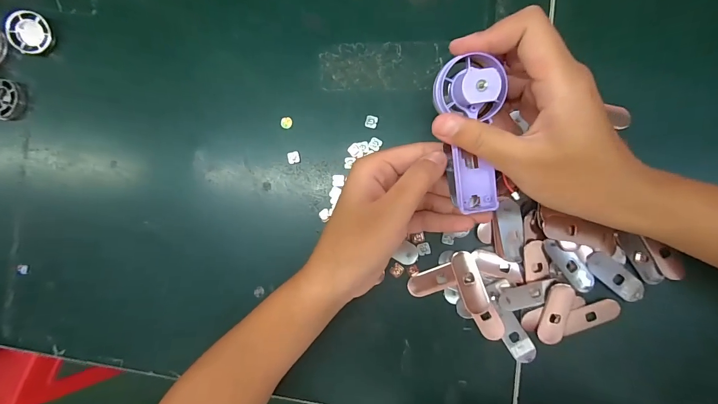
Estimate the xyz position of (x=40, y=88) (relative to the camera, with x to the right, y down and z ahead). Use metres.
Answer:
(-0.325, -0.115, 0.349)

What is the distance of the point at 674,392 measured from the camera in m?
0.279

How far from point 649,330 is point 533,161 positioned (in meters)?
0.224

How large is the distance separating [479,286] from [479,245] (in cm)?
3.3

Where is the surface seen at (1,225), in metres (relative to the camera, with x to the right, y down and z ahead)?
(-0.361, 0.023, 0.346)

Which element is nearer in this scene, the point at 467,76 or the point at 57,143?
the point at 467,76

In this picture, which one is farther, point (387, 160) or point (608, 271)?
point (608, 271)

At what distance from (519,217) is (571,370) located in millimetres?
157

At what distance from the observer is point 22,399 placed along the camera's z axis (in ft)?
2.251

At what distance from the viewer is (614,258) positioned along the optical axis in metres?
0.266

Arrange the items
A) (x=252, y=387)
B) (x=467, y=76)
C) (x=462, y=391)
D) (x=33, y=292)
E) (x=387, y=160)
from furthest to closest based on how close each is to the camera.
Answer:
(x=33, y=292) > (x=462, y=391) > (x=252, y=387) > (x=387, y=160) > (x=467, y=76)

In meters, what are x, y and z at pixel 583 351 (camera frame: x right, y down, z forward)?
(0.201, 0.135, 0.307)

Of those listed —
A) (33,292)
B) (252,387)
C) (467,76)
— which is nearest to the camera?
(467,76)

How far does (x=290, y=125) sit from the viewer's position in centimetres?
30.8

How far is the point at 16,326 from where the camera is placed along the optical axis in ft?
1.115

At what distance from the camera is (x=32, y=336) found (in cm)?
33.7

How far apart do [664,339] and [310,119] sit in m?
0.354

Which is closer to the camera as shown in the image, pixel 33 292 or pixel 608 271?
pixel 608 271

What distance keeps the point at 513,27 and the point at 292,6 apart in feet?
0.695

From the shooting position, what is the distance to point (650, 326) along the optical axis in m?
0.291

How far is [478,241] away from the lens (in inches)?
10.99

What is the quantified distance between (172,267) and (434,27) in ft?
1.145

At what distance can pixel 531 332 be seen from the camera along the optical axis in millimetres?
276
